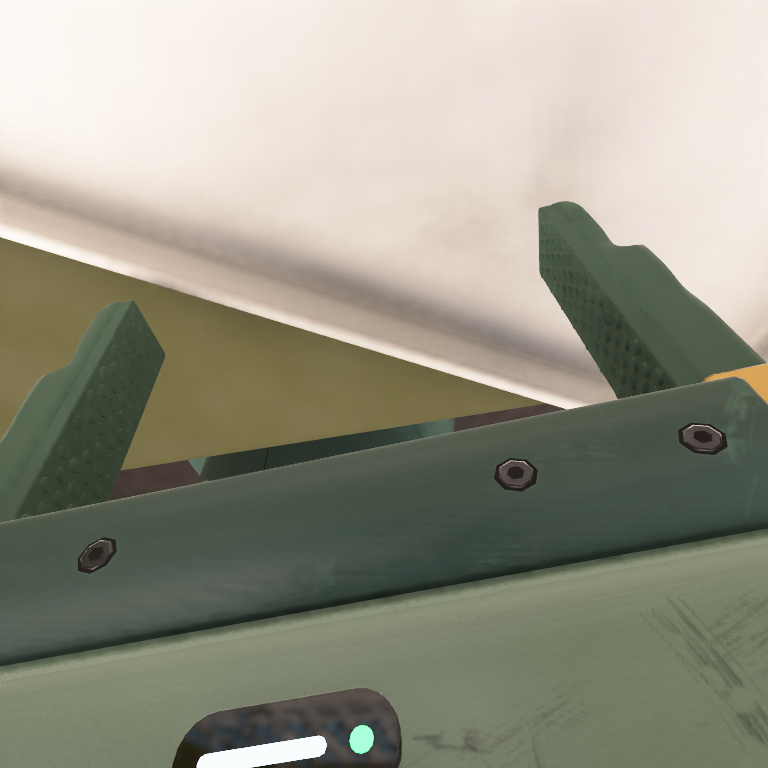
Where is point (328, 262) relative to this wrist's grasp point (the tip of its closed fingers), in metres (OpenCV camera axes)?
(-0.006, -0.013, 0.028)

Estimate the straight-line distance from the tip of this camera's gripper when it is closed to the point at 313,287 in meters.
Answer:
0.032

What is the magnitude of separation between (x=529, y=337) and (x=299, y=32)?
118 mm

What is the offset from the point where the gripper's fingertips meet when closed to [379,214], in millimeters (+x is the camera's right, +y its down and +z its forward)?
(11, -26, 18)

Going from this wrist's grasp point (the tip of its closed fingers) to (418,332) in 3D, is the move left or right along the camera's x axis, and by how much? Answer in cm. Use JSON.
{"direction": "right", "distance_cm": 2.4}

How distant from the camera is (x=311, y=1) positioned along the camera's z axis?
0.136 metres

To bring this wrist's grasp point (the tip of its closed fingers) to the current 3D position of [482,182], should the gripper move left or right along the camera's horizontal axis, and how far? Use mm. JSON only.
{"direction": "right", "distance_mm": 42}

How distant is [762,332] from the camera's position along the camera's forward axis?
0.614 ft

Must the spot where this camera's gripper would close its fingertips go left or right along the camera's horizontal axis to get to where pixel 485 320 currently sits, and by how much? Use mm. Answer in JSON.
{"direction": "right", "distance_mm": 48}

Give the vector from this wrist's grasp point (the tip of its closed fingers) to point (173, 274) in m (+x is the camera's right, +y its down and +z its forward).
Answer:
(-0.050, -0.005, 0.009)

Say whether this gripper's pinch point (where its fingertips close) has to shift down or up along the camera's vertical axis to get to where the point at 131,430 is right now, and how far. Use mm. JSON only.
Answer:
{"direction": "down", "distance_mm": 39}

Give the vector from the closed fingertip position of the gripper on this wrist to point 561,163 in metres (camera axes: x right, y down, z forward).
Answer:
(0.064, -0.037, 0.007)

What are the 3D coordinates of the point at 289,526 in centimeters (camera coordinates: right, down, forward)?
(-1.1, 1.6, 6.2)

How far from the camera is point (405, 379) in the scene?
0.210 meters

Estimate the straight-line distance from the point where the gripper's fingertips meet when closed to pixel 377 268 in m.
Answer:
0.032

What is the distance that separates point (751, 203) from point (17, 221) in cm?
21.6

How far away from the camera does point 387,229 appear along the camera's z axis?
0.170 metres

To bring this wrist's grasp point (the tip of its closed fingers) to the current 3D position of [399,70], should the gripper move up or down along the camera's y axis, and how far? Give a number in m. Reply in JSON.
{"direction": "up", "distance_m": 0.057}

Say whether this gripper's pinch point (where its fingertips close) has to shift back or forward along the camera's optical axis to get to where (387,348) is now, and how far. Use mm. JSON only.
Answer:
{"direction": "forward", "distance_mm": 20}

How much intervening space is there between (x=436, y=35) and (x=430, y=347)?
8.7cm
